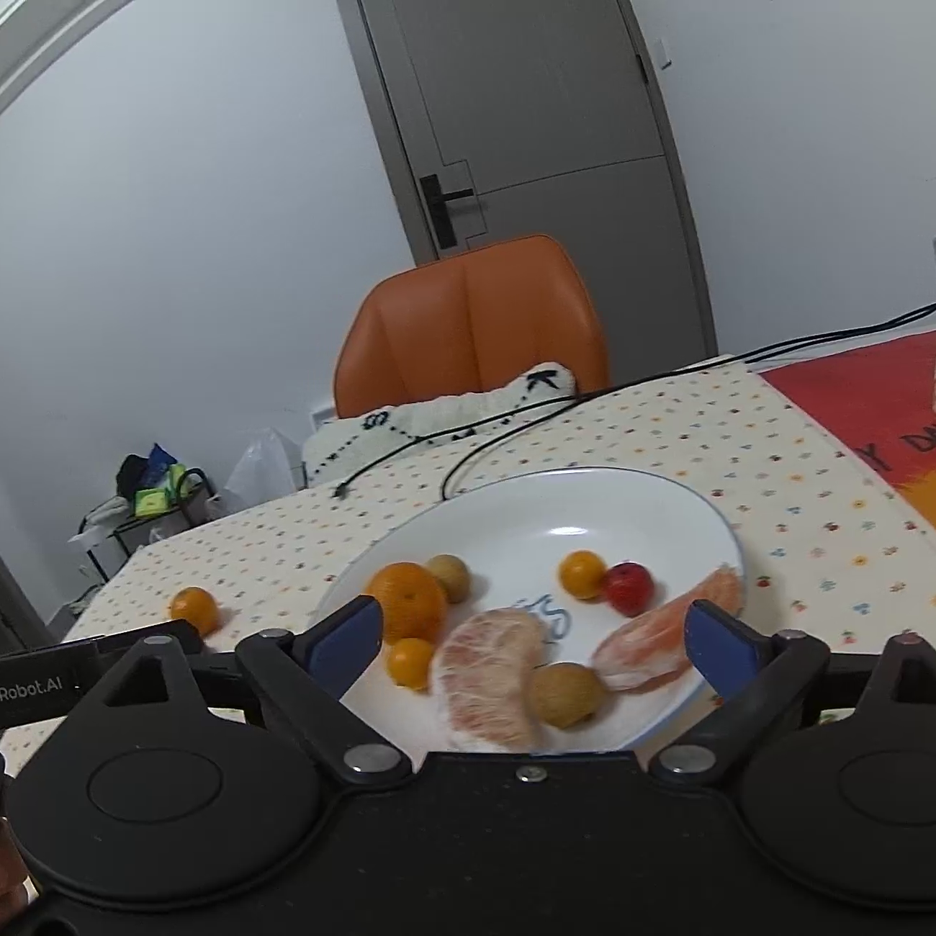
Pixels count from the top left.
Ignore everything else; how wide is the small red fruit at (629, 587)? ~2.5 cm
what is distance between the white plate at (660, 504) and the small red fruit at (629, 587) ~5.3 cm
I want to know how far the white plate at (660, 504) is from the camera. ~26.7 cm
